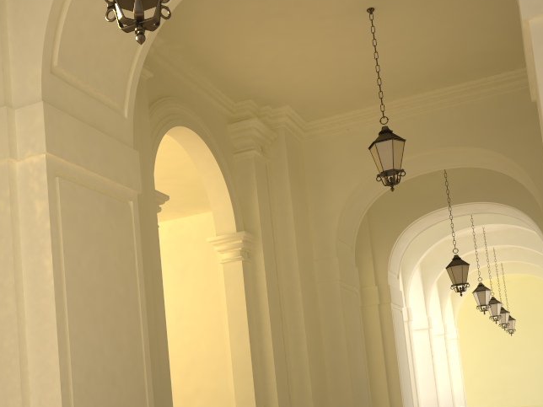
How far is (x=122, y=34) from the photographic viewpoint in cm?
708

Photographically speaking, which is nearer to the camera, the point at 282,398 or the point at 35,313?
the point at 35,313

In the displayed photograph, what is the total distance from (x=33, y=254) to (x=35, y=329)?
1.95ft

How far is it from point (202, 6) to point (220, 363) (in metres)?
11.2

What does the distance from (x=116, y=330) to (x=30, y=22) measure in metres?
2.65

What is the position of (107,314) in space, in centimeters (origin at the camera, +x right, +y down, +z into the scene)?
(-142, 95, 626)

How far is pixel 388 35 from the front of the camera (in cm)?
1144

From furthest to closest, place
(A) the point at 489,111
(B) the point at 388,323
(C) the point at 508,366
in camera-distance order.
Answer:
(C) the point at 508,366 > (B) the point at 388,323 > (A) the point at 489,111

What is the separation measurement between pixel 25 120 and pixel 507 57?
893 cm

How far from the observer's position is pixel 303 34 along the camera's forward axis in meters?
11.1

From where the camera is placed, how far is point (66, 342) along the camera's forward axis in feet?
18.6

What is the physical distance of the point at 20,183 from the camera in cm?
596

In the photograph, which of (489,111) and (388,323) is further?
(388,323)

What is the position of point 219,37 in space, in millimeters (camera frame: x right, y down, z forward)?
(-743, -2297, 10852)

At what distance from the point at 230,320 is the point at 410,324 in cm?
1201

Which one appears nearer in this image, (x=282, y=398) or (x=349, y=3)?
(x=349, y=3)

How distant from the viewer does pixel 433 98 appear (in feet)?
44.7

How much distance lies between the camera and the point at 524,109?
13.2 m

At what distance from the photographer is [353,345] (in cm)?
1385

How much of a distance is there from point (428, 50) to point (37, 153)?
7.73m

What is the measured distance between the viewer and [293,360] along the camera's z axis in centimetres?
1260

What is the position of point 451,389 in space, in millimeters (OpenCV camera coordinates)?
(7166, 7382, 29061)

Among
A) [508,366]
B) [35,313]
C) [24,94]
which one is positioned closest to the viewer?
[35,313]
